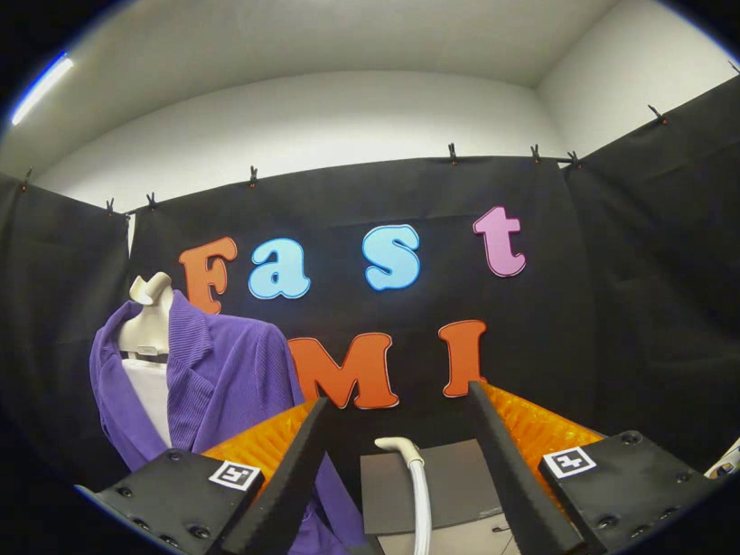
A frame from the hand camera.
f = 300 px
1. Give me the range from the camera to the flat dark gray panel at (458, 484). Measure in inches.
16.3
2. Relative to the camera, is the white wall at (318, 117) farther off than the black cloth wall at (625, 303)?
yes
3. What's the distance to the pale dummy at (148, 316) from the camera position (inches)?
14.4
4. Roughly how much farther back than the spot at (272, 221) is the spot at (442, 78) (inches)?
14.6
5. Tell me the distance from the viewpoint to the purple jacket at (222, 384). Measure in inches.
12.8
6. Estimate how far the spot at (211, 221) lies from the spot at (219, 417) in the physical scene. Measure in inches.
39.0
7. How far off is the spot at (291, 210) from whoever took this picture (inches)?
41.6
